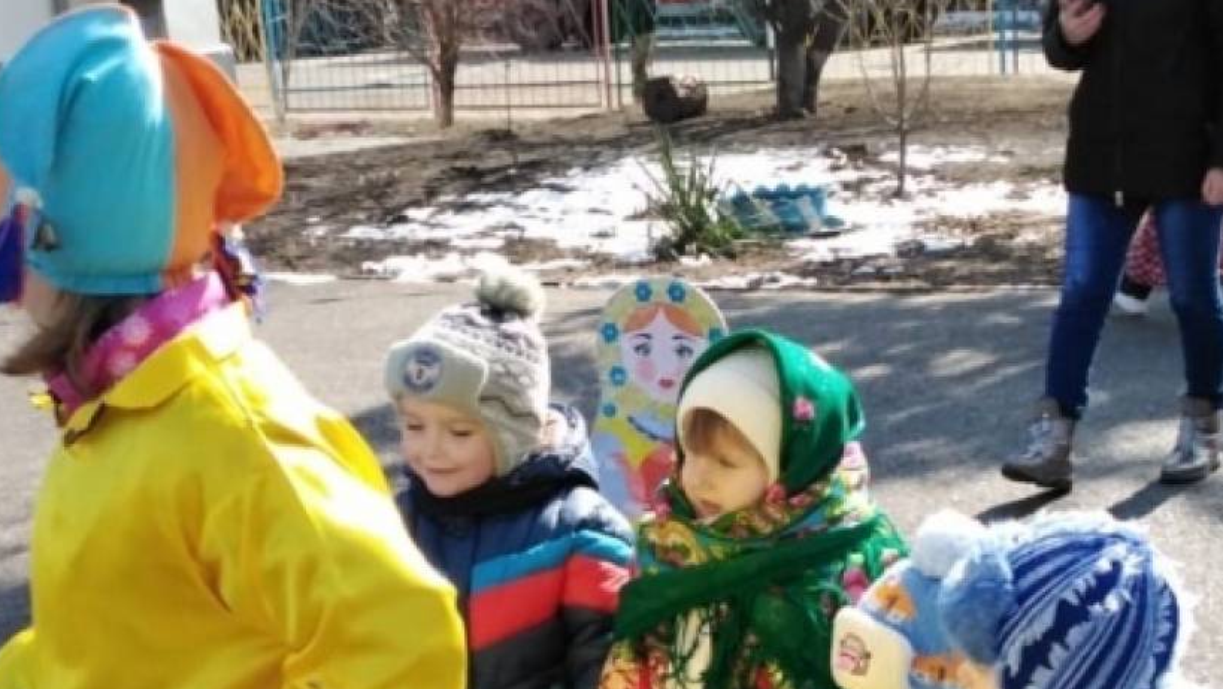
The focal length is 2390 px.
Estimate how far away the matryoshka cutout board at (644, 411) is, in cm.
370.7
